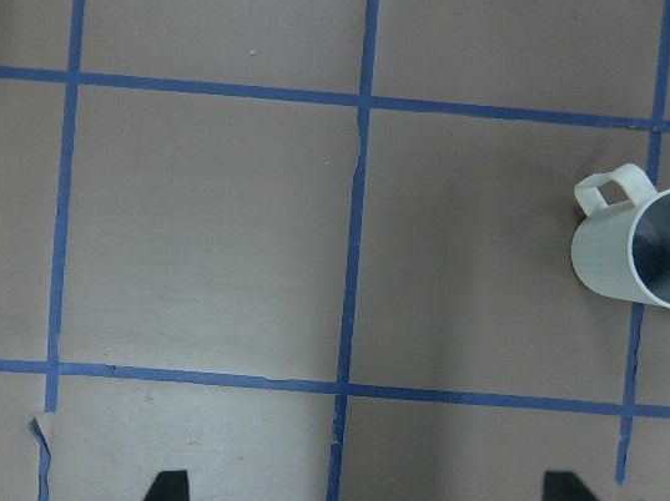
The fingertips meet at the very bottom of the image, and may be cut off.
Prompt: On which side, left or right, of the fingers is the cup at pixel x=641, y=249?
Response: Right

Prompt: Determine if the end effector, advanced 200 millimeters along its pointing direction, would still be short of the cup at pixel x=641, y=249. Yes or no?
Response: Yes

